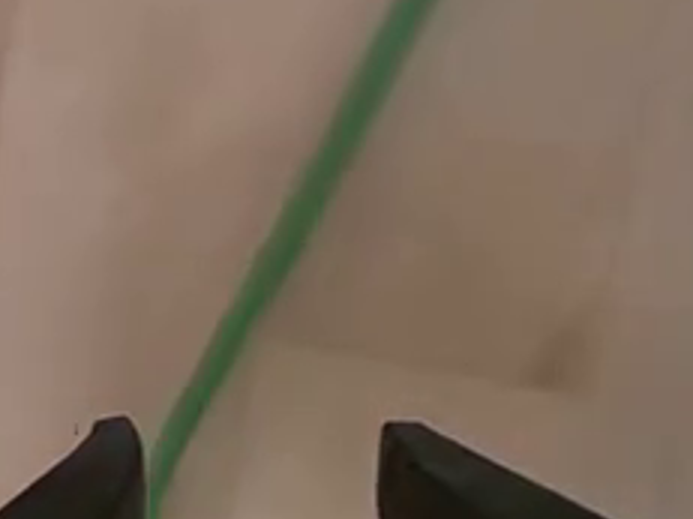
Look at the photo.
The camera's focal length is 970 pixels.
[INFO] point (x=481, y=232) distance to camera: 14 cm
[INFO] estimated 3D distance, point (x=418, y=448) to point (x=304, y=223): 5 cm
[INFO] point (x=157, y=115) distance to camera: 14 cm
[INFO] Euclidean distance point (x=448, y=349) to point (x=523, y=106): 4 cm
[INFO] Euclidean point (x=481, y=232)–point (x=157, y=115): 5 cm
[INFO] closer one (point (x=418, y=448), point (x=448, y=349)): point (x=418, y=448)
